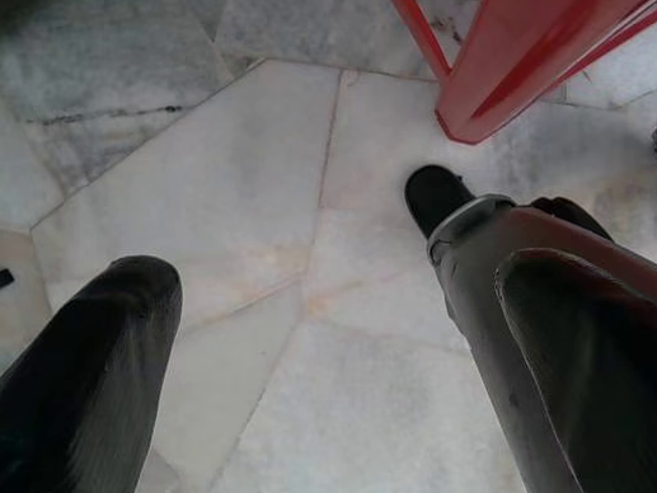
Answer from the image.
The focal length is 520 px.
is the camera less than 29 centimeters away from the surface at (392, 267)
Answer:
No
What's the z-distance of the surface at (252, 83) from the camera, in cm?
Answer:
Approximately 62.4 centimeters
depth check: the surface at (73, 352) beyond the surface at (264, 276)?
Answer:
No
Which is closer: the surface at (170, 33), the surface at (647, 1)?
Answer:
The surface at (647, 1)
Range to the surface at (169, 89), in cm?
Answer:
Approximately 63.8 centimeters
